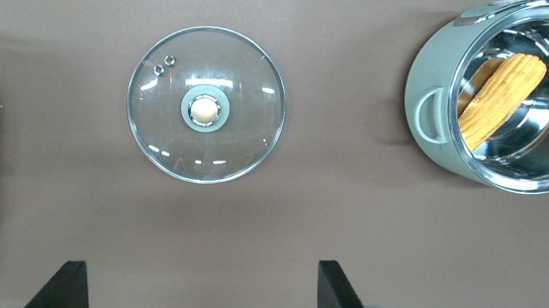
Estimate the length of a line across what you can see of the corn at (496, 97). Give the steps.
Real span ≈ 5.4 cm
Edge pixels: (482, 85), (513, 112)
Span in pixels = √((513 − 482)² + (112 − 85)²) = 41 px
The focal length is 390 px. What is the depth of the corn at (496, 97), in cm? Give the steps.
Depth = focal length × real span / span in pixels = 390 × 5.4 / 41 = 51.4 cm
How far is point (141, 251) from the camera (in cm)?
62.6
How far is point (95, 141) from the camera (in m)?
0.600
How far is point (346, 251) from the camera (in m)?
0.637
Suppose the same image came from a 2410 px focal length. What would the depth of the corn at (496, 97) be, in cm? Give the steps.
Depth = focal length × real span / span in pixels = 2410 × 5.4 / 41 = 317.4 cm
